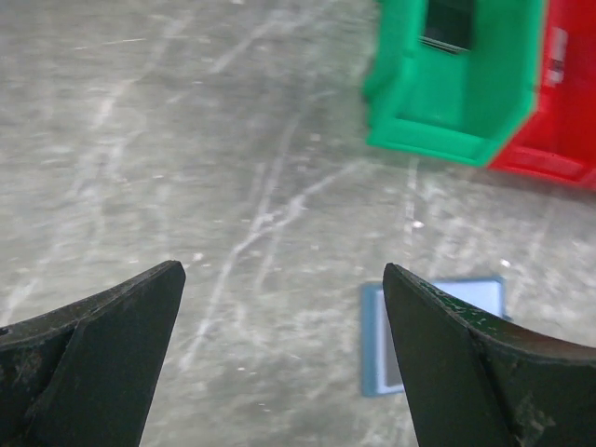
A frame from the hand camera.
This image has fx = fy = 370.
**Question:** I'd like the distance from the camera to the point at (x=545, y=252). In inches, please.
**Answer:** The camera is 15.4 inches from the point at (x=545, y=252).

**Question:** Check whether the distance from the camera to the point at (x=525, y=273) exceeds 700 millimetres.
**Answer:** no

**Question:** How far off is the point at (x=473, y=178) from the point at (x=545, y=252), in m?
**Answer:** Around 0.122 metres, point to point.

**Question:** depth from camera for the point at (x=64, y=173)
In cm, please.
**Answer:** Its depth is about 27.5 centimetres.

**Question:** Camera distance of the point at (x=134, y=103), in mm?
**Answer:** Its depth is about 287 millimetres.

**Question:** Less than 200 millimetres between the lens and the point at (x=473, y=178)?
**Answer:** no

